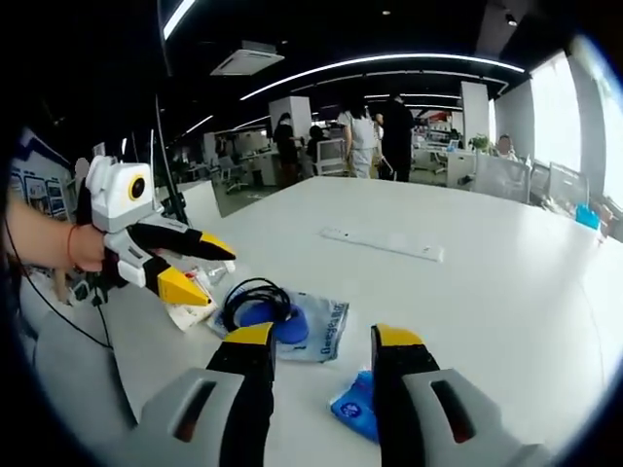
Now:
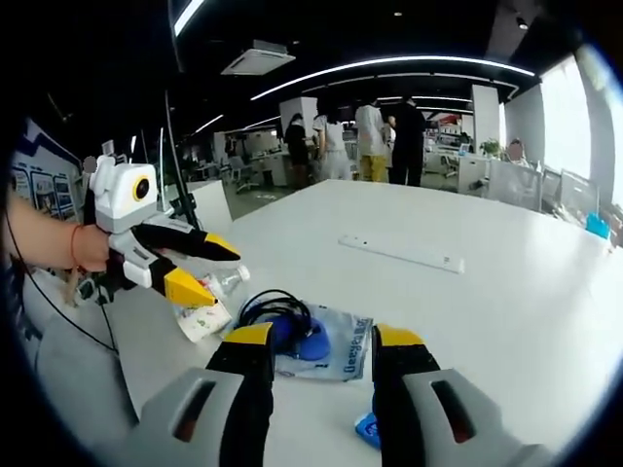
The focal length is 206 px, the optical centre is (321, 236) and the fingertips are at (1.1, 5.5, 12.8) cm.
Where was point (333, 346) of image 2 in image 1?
[311, 330]
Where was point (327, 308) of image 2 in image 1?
[306, 295]
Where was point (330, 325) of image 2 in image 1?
[309, 310]
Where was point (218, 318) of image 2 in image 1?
[204, 306]
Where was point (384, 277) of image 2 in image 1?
[364, 266]
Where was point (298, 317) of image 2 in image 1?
[278, 304]
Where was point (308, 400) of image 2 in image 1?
[286, 381]
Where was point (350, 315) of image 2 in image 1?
[328, 301]
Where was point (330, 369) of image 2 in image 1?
[307, 350]
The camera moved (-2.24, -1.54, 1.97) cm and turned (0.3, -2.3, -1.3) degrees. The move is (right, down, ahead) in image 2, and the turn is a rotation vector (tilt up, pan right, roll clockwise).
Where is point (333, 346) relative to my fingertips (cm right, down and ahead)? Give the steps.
In image 1: (311, 330)
Lens distortion: too large to triangulate
Depth ≈ 24.7 cm
Right of the camera ≈ 1.7 cm
Down from the camera ≈ 14.8 cm
Offset = (right, down, depth) - fingertips = (1.7, 14.8, 24.7) - (1.1, 5.5, 12.8) = (0.6, 9.3, 11.9) cm
Would closing now pinch that exact spot? no
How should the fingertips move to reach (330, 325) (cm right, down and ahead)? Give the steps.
In image 1: (309, 310)
Lens distortion: too large to triangulate
Depth ≈ 27.9 cm
Right of the camera ≈ 1.4 cm
Down from the camera ≈ 12.9 cm
Offset = (right, down, depth) - fingertips = (1.4, 12.9, 27.9) - (1.1, 5.5, 12.8) = (0.3, 7.4, 15.1) cm
Would closing now pinch that exact spot? no
